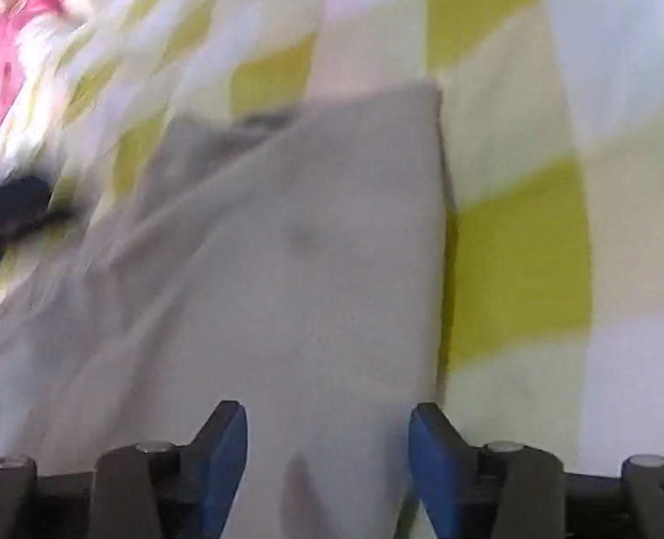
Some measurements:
Q: Between the spot at pixel (90, 43) and the yellow-checked bed cover located at (644, 109), which is at greater depth?
A: The spot at pixel (90, 43) is deeper.
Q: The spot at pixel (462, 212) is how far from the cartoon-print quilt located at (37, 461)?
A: I can't spot any cartoon-print quilt.
Q: farther from camera: the spot at pixel (388, 461) or the spot at pixel (468, 129)?
A: The spot at pixel (468, 129) sits farther back.
